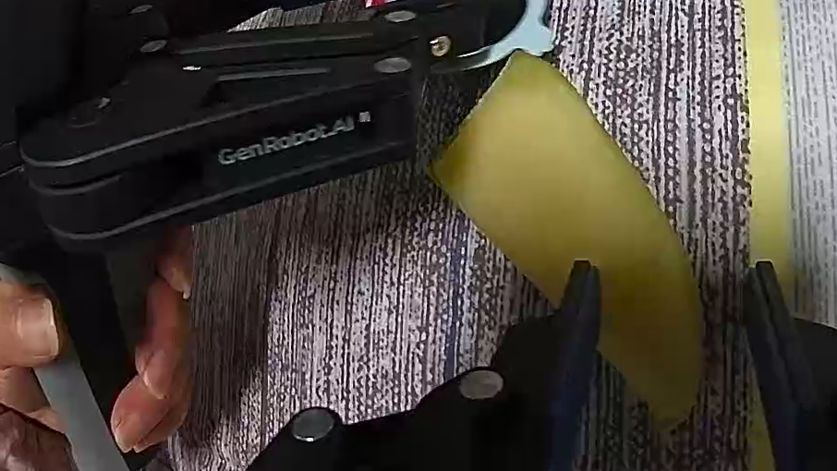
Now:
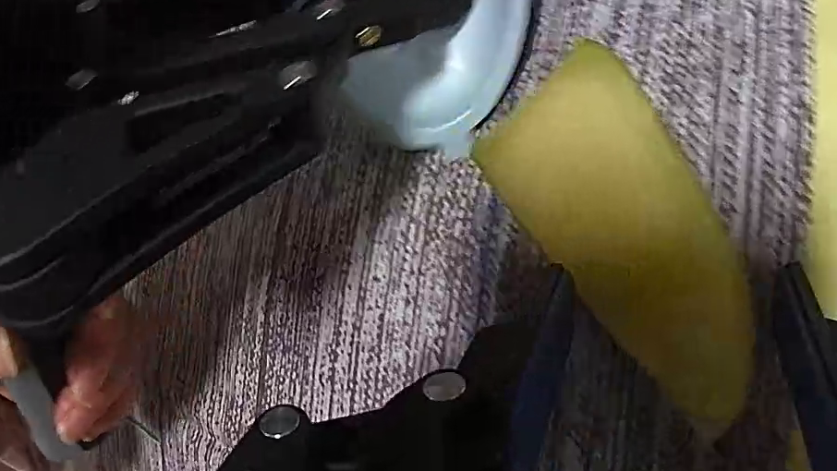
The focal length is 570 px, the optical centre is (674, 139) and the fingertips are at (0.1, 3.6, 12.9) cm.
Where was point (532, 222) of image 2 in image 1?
[491, 228]
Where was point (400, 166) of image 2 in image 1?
[375, 187]
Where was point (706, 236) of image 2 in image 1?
[654, 230]
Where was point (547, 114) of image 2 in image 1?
[497, 128]
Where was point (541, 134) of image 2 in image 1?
[493, 146]
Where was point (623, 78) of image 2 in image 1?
[565, 86]
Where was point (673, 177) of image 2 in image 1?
[620, 178]
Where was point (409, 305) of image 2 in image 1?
[391, 314]
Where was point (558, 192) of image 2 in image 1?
[512, 199]
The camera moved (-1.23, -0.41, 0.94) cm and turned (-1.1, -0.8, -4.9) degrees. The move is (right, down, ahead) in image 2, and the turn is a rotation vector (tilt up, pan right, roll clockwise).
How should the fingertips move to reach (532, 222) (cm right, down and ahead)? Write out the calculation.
Match in image 1: (491, 228)
Lens distortion: too large to triangulate
Depth by eye ≈ 12.7 cm
Right of the camera = (x − centre x) × depth ÷ focal length = (532 − 674) × 12.7 ÷ 570 = -3.2 cm
Down from the camera = (y − centre y) × depth ÷ focal length = (222 − 139) × 12.7 ÷ 570 = 1.8 cm
From the fingertips = (right, down, depth) − fingertips = (-3.2, 1.8, 12.7) − (0.1, 3.6, 12.9) = (-3.3, -1.8, -0.2) cm
Is that point where the fingertips would close? maybe
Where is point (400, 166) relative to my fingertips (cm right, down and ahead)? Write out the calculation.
Match in image 1: (375, 187)
Lens distortion: too large to triangulate
Depth by eye ≈ 15.6 cm
Right of the camera ≈ -8.2 cm
Down from the camera ≈ 0.8 cm
From the fingertips = (right, down, depth) − fingertips = (-8.2, 0.8, 15.6) − (0.1, 3.6, 12.9) = (-8.3, -2.8, 2.7) cm
Is that point where the fingertips would close? no
